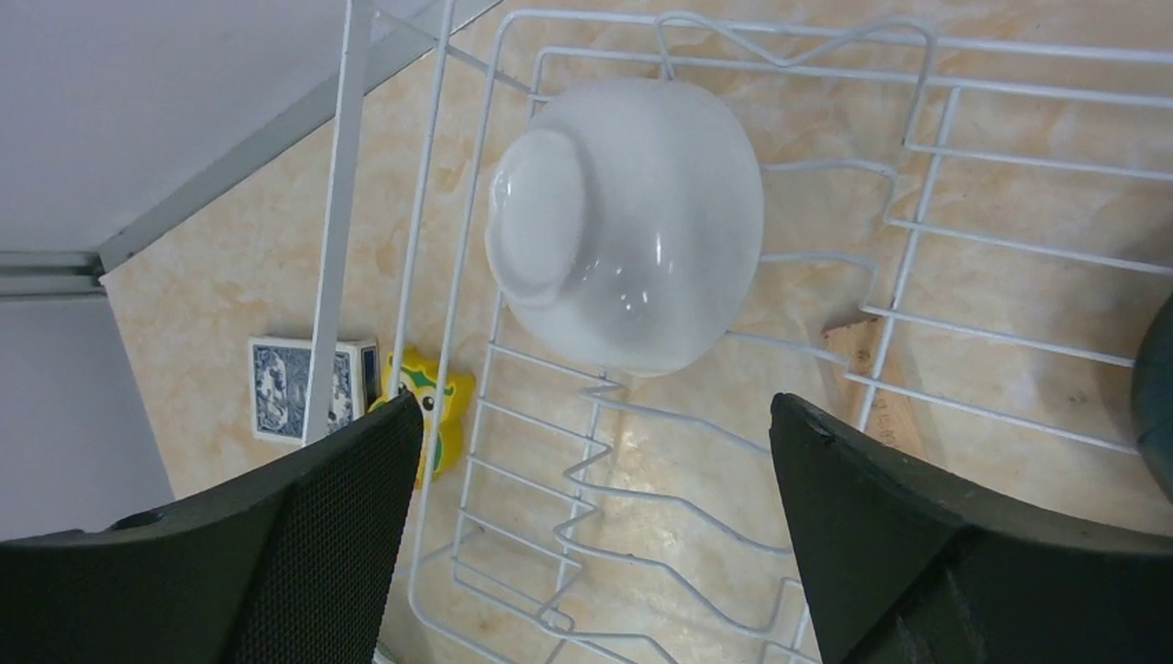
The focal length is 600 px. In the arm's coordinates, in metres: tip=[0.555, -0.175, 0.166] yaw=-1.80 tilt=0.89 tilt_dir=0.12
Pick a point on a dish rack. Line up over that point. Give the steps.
Dish rack: at (559, 554)
Spot straight below the gripper: (714, 361)
Offset right in the image ≈ -0.083 m
Offset up in the image ≈ -0.107 m
Image right, in the arm's axes = (cos(yaw), sin(yaw)) = (cos(-1.80), sin(-1.80)) = (-0.227, -0.974)
Image up, in the arm's axes = (-sin(yaw), cos(yaw)) = (0.974, -0.227)
Move = offset right × image right + offset up × image up = -0.083 × (-0.227, -0.974) + (-0.107) × (0.974, -0.227) = (-0.085, 0.105) m
Goal = tip + move = (0.555, -0.175) + (-0.085, 0.105) = (0.470, -0.070) m
Length of the move = √((-0.085)² + 0.105²) = 0.135 m
Lined up to begin with (within 0.02 m)? 0.135 ≥ 0.02, so no
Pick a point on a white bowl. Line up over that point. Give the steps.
White bowl: at (624, 199)
Spot straight below the gripper: (714, 361)
Offset right in the image ≈ -0.004 m
Offset up in the image ≈ 0.058 m
Image right, in the arm's axes = (cos(yaw), sin(yaw)) = (cos(-1.80), sin(-1.80)) = (-0.227, -0.974)
Image up, in the arm's axes = (-sin(yaw), cos(yaw)) = (0.974, -0.227)
Move = offset right × image right + offset up × image up = -0.004 × (-0.227, -0.974) + 0.058 × (0.974, -0.227) = (0.057, -0.009) m
Goal = tip + move = (0.555, -0.175) + (0.057, -0.009) = (0.612, -0.184) m
Length of the move = √(0.057² + (-0.009)²) = 0.058 m
Lined up to begin with (within 0.02 m)? 0.058 ≥ 0.02, so no
